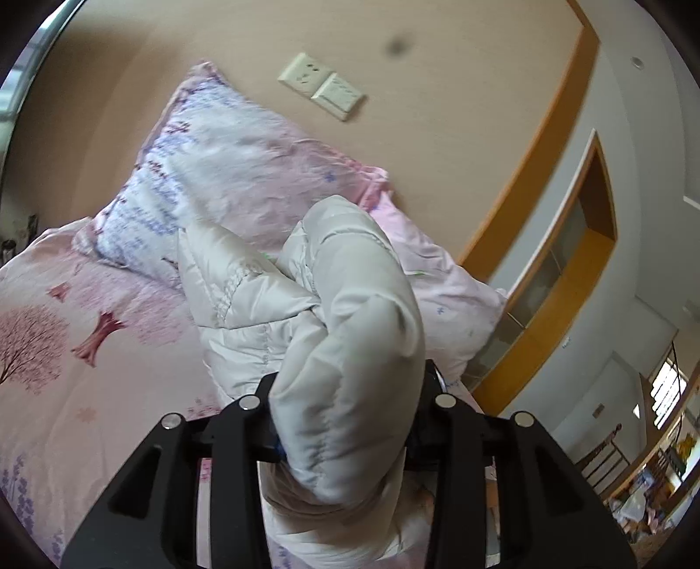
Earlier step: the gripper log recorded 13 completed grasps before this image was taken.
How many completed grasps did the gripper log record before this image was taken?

The log recorded 13 completed grasps.

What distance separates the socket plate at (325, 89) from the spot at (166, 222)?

Around 39.9 centimeters.

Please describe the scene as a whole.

The view is tilted and shows a bed with pink, tree-patterned bedding and pillows against a beige wall. A pale padded item is held between the black fingers of a gripper in the foreground. To the right, wooden trim and an opening in the wall are visible, with a cluttered area beyond.

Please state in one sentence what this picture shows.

A black gripper holds a pale, quilted garment above a bed with patterned pink bedding.

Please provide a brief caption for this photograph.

Gripper holding a pale padded garment

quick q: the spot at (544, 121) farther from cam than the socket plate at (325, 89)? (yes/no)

Yes.

